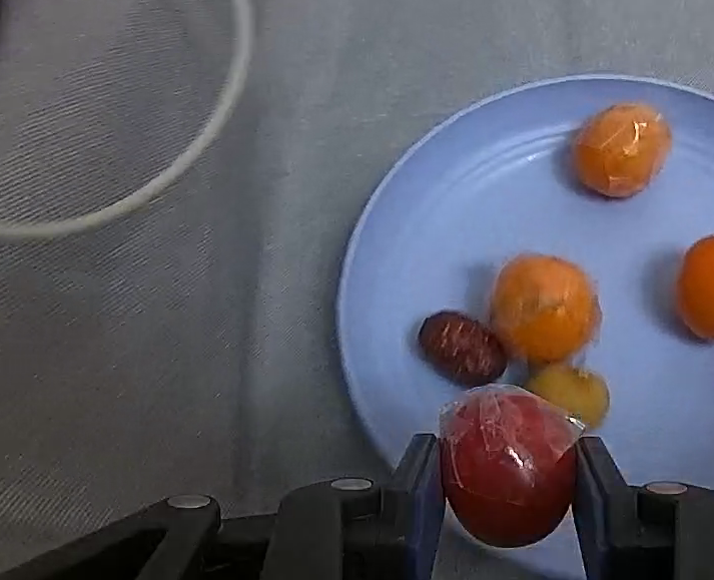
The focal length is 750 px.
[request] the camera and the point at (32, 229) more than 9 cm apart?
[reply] yes
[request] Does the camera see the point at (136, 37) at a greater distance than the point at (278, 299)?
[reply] no
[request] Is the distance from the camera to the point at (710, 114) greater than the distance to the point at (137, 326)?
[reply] yes
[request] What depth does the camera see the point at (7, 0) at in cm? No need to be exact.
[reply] 19 cm
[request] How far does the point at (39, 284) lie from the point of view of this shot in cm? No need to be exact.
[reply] 18 cm
